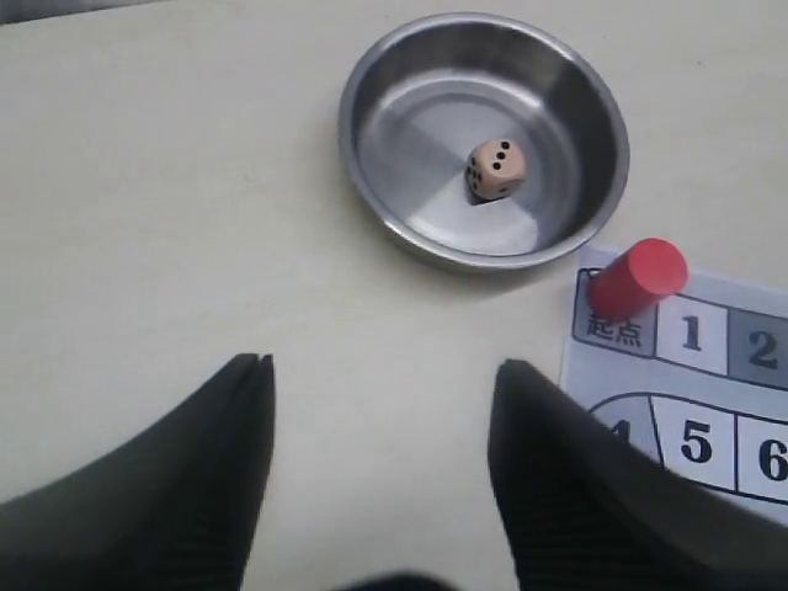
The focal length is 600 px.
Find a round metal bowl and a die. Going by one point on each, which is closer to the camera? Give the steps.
Round metal bowl: pixel (450, 83), depth: about 42.7 cm
Die: pixel (496, 171), depth: about 37.2 cm
Comparison: 37.2 < 42.7
Closer: die
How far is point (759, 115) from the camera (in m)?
0.45
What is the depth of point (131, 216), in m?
0.37
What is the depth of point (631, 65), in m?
0.46
